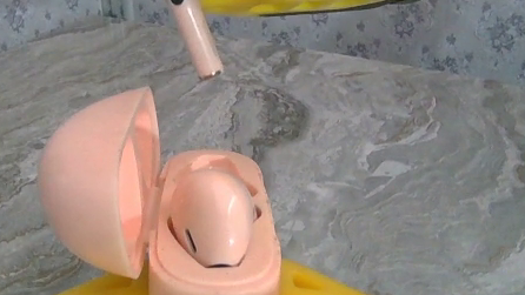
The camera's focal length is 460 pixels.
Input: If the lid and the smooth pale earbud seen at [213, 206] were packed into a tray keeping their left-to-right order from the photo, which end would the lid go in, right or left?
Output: Left.
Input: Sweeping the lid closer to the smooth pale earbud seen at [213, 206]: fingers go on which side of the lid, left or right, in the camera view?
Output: Left.
